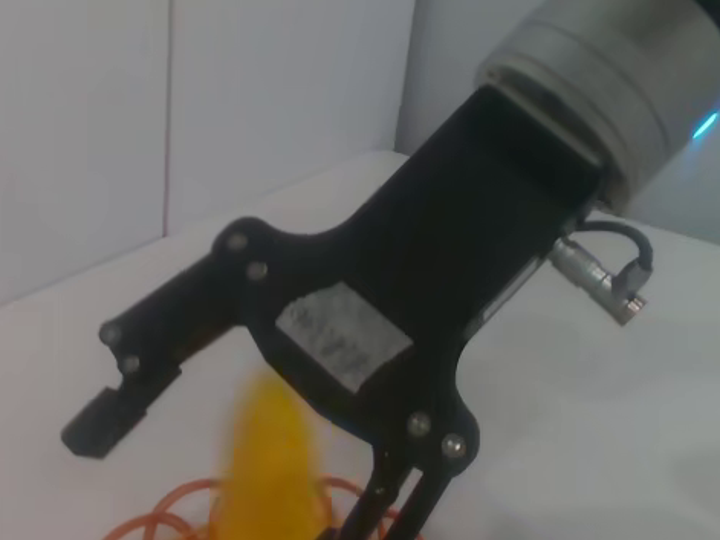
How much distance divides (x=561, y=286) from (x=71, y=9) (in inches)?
15.41

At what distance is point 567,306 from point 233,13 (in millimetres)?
323

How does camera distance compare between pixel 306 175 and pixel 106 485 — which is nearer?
pixel 106 485

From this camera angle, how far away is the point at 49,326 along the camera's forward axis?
1.854 ft

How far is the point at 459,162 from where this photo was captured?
24.8 cm

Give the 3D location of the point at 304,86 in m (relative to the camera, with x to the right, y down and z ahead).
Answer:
(-0.047, -0.157, 0.802)

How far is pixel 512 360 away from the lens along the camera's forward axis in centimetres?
59.1

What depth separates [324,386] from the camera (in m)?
0.24

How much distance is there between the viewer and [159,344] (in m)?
0.26

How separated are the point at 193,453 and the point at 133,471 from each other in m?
0.03

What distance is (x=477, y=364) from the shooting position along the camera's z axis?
1.909 ft

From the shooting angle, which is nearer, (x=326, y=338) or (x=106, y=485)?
(x=326, y=338)

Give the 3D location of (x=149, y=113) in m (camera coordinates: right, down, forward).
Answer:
(-0.143, -0.106, 0.636)

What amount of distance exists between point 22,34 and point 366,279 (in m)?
0.36

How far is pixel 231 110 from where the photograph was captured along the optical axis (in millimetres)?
719

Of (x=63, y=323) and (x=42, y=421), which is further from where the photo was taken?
(x=63, y=323)

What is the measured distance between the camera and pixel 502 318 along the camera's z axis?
25.33 inches

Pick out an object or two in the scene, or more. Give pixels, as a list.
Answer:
- banana [266, 478]
